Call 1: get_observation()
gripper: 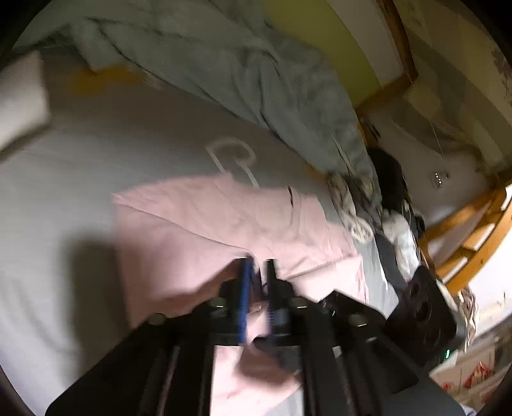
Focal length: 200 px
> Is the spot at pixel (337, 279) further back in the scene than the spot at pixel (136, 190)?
Yes.
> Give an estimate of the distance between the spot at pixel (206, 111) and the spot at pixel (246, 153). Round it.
Approx. 12 centimeters.
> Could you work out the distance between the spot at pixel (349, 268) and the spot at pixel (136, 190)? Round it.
Approx. 42 centimeters.
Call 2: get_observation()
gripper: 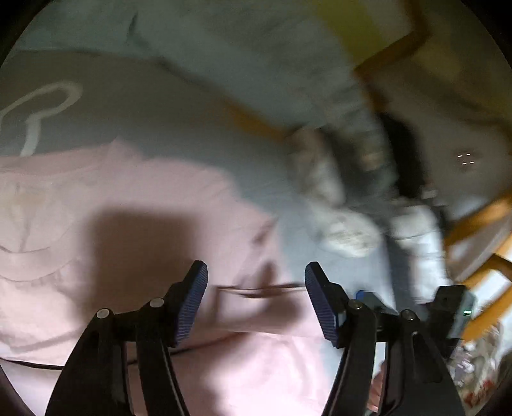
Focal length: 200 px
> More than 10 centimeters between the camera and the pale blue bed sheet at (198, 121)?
Yes.
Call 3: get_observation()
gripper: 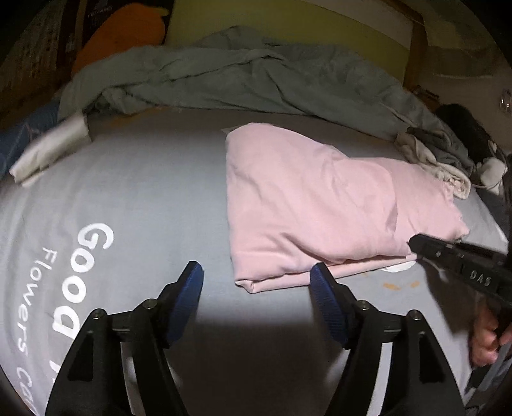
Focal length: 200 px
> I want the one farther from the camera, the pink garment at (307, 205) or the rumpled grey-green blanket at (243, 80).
The rumpled grey-green blanket.
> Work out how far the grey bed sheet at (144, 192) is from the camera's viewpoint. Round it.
Approx. 16 centimeters.
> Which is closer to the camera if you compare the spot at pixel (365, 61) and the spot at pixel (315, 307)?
The spot at pixel (315, 307).
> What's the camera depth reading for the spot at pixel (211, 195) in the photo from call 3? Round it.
Approx. 17 centimeters.
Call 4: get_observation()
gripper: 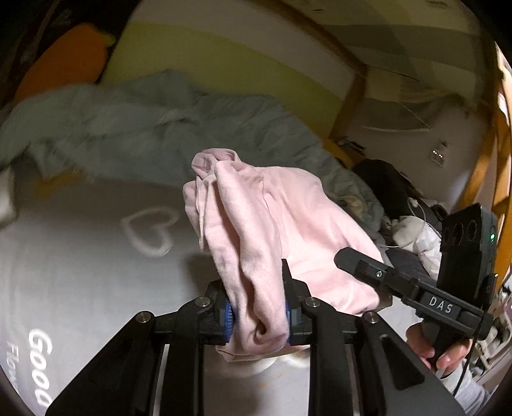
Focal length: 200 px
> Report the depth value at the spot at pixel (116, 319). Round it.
Approx. 17 centimeters.
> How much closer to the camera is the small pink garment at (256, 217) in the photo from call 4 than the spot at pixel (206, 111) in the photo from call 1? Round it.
26 centimeters.
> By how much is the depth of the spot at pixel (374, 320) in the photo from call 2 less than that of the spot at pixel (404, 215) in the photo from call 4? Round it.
55 centimeters.
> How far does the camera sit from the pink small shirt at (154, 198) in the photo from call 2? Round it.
Approx. 14 centimeters.
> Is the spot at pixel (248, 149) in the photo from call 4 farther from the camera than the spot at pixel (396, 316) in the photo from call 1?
Yes.
